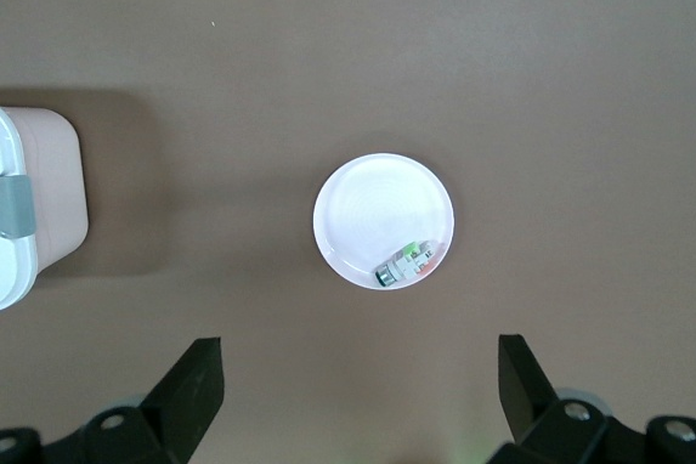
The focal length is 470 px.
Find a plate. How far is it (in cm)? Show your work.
Position in the image: (382, 203)
Edges: (313, 221), (453, 221)
Size in the image = 453 - 313 = 140 px
Physical size ≈ 18.4 cm
Depth = focal length · physical size / size in the image = 470 · 18.4 / 140 = 61.8 cm
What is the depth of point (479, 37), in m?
0.588
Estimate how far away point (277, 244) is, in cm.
63.9
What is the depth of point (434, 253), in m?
0.620
